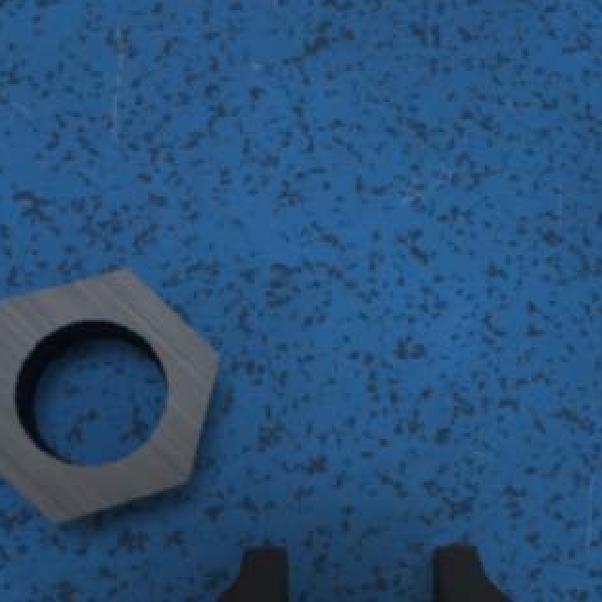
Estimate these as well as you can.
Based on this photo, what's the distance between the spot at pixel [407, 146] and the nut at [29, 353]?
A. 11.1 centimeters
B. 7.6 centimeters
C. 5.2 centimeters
B
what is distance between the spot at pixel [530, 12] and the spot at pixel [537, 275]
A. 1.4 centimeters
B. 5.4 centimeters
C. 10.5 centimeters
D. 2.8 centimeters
B
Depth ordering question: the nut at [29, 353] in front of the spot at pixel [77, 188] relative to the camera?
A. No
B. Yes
B
